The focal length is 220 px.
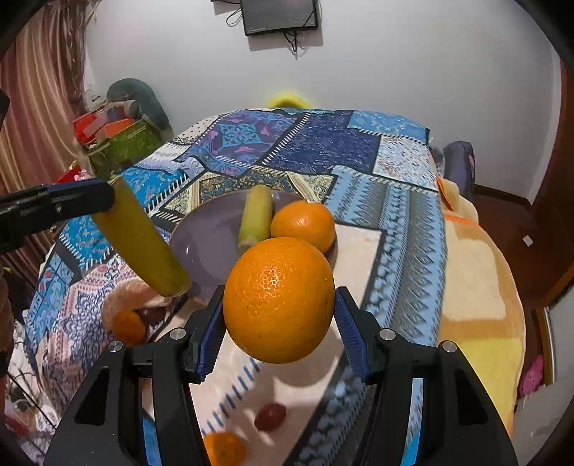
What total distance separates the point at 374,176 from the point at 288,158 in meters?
0.170

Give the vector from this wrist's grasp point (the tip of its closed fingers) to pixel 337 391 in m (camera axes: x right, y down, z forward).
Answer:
(0.045, 0.087, 0.013)

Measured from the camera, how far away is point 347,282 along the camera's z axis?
0.215 meters

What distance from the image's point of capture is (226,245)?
26.3 cm

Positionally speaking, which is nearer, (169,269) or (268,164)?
(169,269)

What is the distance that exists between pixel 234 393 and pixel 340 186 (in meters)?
0.317

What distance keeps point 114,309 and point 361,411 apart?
0.869 feet

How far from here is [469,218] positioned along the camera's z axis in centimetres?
30.8

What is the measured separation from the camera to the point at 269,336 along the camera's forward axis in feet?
0.274

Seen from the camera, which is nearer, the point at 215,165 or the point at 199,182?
the point at 199,182

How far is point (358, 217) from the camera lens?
11.11 inches

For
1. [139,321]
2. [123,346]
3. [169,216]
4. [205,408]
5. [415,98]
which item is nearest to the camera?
[123,346]

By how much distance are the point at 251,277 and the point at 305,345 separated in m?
0.038

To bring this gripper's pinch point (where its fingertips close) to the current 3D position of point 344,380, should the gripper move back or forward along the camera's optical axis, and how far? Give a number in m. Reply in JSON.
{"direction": "forward", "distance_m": 0.019}

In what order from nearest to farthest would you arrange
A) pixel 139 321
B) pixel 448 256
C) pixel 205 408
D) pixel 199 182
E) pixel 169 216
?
pixel 205 408 → pixel 139 321 → pixel 448 256 → pixel 169 216 → pixel 199 182

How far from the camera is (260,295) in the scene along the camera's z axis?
85 mm

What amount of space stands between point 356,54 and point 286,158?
3.278 ft

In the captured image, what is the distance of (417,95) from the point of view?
2.914ft

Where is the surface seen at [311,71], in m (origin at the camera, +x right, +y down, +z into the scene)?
(0.172, -0.923, 0.974)

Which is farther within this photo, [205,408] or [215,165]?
[215,165]

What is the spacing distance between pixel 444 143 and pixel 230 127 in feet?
4.348

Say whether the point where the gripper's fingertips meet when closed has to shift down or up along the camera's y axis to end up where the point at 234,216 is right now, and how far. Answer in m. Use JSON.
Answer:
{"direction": "up", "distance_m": 0.065}

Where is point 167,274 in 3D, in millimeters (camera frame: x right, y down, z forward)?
(-93, 31, 165)

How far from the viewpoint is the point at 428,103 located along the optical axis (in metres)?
0.891

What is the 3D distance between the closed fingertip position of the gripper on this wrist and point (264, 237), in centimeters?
10.7

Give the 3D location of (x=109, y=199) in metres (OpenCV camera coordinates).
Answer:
(-0.106, -0.024, 0.107)

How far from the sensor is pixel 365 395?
0.439 ft
